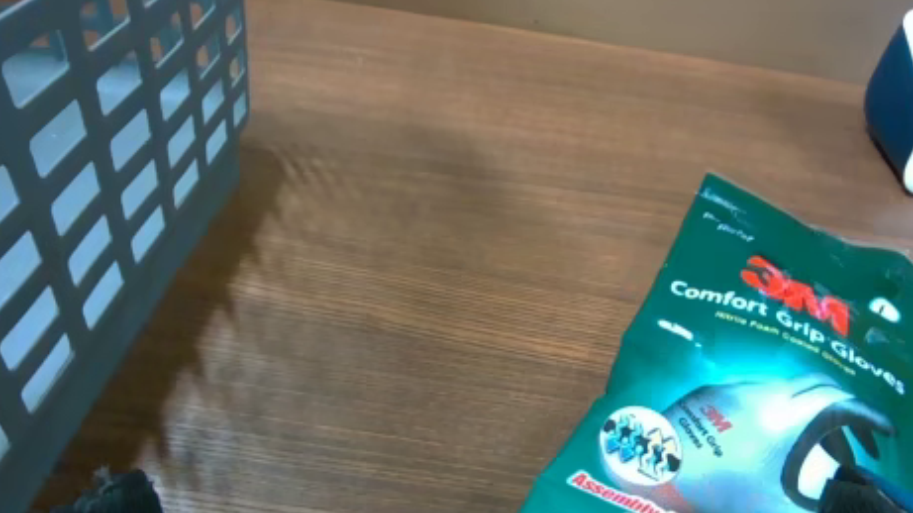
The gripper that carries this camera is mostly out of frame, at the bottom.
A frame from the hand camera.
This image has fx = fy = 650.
Would you say the teal packet is left or right of the gripper?
=> right
Tell me the distance from the viewpoint to the teal packet.
=> about 0.273 metres
